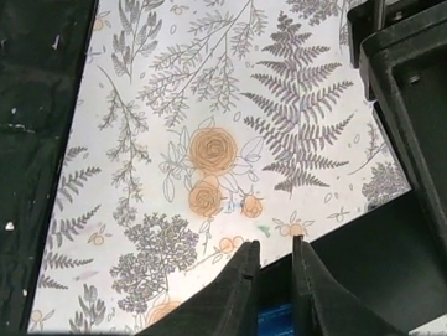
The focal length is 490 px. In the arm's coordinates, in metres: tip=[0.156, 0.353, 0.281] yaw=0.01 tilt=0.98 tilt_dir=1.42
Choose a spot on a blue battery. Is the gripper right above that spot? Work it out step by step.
Blue battery: pixel (276, 320)
Spot straight below the gripper: (203, 239)
Gap right in the image: about 0.001 m
Gap up in the image: about -0.022 m
Image right, in the arm's axes = (cos(yaw), sin(yaw)) = (cos(0.01), sin(0.01)) = (1.000, 0.010)
Image up, in the arm's axes = (-sin(yaw), cos(yaw)) = (-0.010, 1.000)
Move = gap right * image right + gap up * image up = 0.001 * (1.000, 0.010) + (-0.022) * (-0.010, 1.000) = (0.001, -0.022) m
Target = tip + move = (0.156, 0.353) + (0.001, -0.022) = (0.157, 0.331) m
Distance to move = sqrt(0.001^2 + (-0.022)^2) = 0.022 m
Lined up (within 0.02 m)? 0.022 >= 0.02, so no
